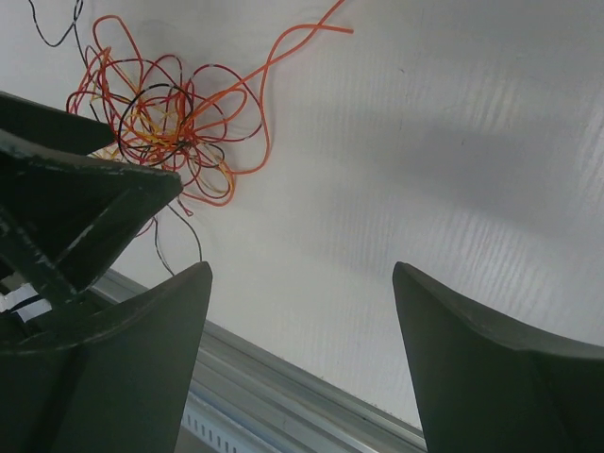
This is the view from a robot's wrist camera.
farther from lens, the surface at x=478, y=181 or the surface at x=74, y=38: The surface at x=74, y=38.
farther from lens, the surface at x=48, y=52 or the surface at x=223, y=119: The surface at x=48, y=52.
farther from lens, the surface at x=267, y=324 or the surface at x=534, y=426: The surface at x=267, y=324.
